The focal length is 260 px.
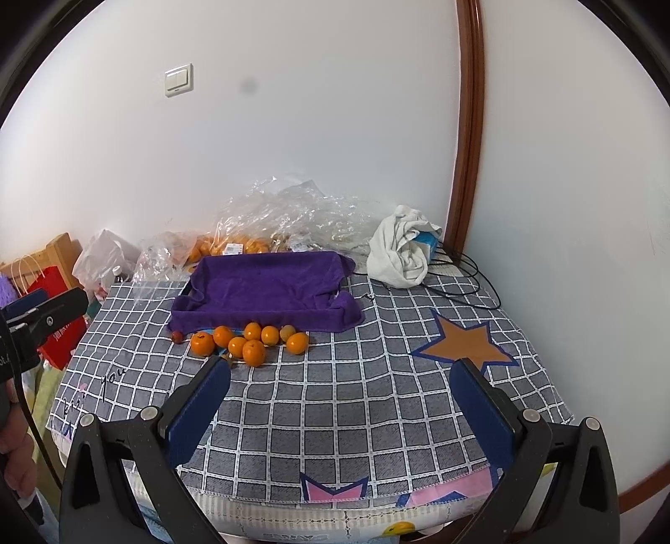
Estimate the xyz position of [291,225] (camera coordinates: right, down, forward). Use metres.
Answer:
(-0.127, -0.156, 0.654)

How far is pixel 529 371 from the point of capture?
35.1 cm

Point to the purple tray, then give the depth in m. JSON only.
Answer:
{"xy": [268, 289], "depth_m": 0.529}

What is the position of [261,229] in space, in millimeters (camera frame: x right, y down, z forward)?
(-210, -152, 664)

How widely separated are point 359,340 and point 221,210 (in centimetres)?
52.4

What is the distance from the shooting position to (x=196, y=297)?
482 millimetres

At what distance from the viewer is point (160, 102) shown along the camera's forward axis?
451mm

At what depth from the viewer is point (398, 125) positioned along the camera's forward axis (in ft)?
1.930

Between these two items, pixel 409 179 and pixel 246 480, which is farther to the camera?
pixel 409 179

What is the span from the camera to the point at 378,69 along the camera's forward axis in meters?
0.492

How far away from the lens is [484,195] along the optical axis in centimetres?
59.8

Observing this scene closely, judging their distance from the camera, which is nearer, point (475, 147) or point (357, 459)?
point (357, 459)

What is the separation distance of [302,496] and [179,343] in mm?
334

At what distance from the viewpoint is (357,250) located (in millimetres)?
657

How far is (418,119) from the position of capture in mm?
578

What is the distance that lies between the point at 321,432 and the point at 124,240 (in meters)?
0.898

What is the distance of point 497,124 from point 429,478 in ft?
2.435

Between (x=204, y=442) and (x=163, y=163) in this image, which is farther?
(x=163, y=163)
